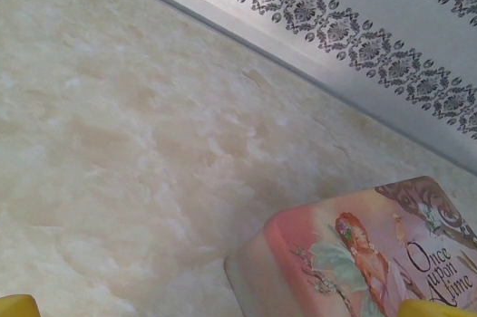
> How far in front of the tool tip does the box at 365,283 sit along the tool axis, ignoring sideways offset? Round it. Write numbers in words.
Thirteen centimetres.
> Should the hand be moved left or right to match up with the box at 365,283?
Right.
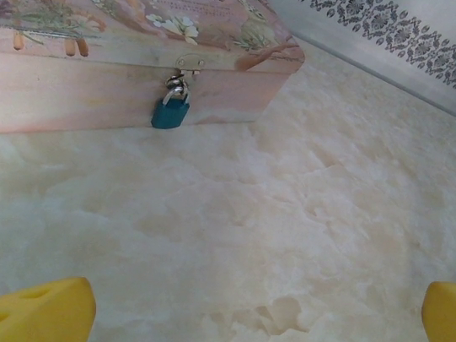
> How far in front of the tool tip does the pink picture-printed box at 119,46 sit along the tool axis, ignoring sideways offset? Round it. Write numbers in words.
Fourteen centimetres.
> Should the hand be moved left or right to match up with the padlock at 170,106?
Left.
